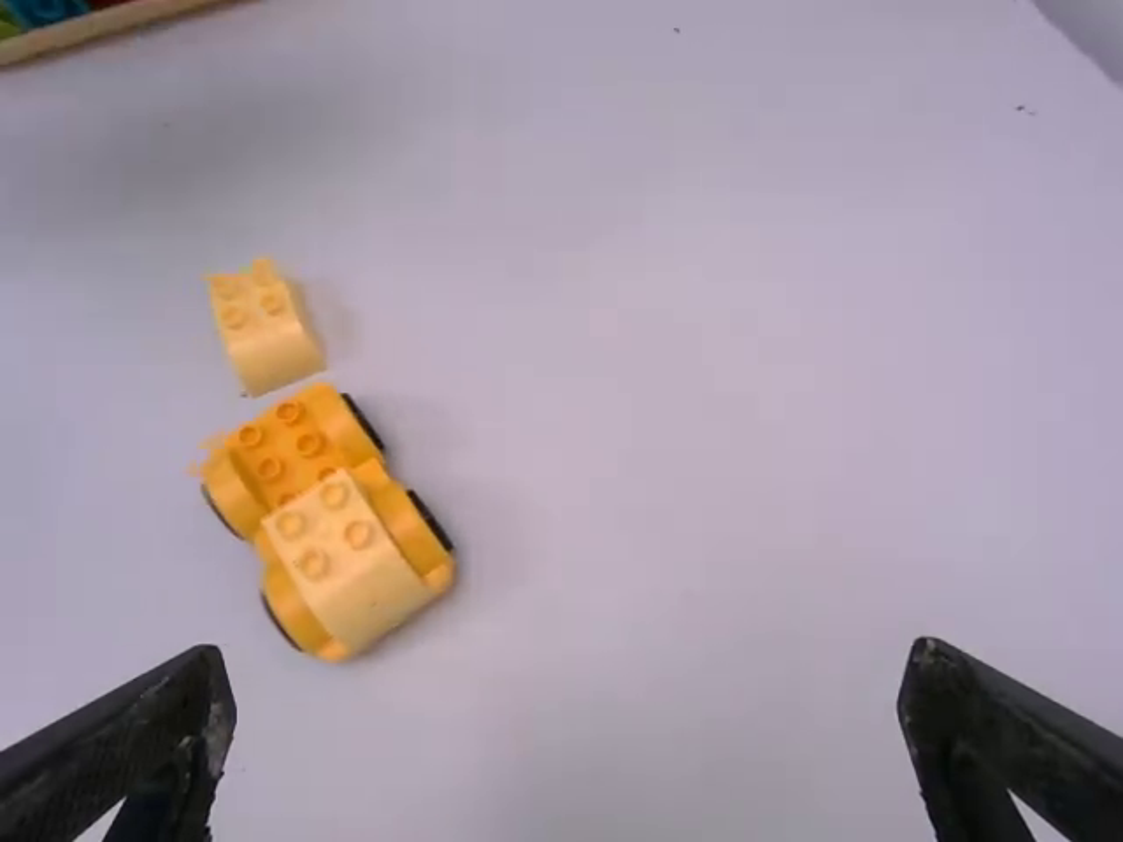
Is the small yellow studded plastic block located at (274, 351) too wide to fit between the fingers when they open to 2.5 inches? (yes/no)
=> no
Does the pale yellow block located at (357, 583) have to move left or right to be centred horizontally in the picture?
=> right
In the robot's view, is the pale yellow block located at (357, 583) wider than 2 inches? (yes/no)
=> no
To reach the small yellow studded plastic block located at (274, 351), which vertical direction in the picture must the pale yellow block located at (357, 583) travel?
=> up
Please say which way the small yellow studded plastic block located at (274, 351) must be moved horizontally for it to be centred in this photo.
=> right
